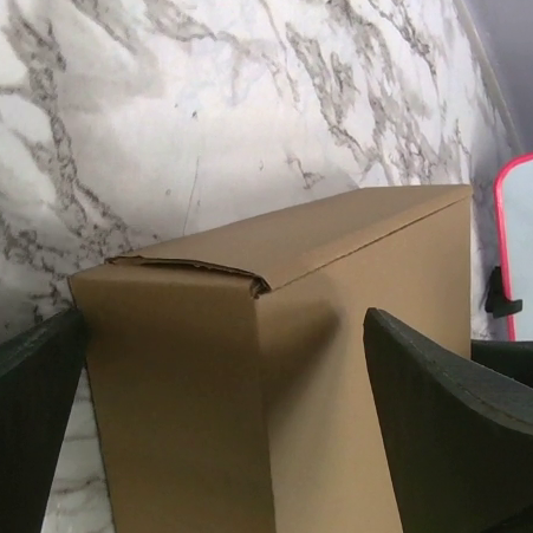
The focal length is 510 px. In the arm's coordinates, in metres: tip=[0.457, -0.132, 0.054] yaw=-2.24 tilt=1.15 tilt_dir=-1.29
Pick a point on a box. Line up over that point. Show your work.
Box: at (240, 435)
Going straight down, the gripper lands at: (222, 320)
Offset right in the picture ≈ -0.012 m, after correcting for the viewing angle (in raw pixels, the point is right of the landing spot)
Offset up in the picture ≈ -0.026 m
Picture right, in the arm's axes = (cos(yaw), sin(yaw)) = (cos(-2.24), sin(-2.24)) = (-0.620, -0.784)
Picture up, in the arm's axes = (-sin(yaw), cos(yaw)) = (0.784, -0.620)
Move = offset right × picture right + offset up × picture up = -0.012 × (-0.620, -0.784) + (-0.026) × (0.784, -0.620) = (-0.013, 0.026) m
New position = tip + move = (0.457, -0.132) + (-0.013, 0.026) = (0.444, -0.106) m
Length of the move = √((-0.013)² + 0.026²) = 0.029 m
Already lined up (within 0.02 m)? 0.029 ≥ 0.02, so no
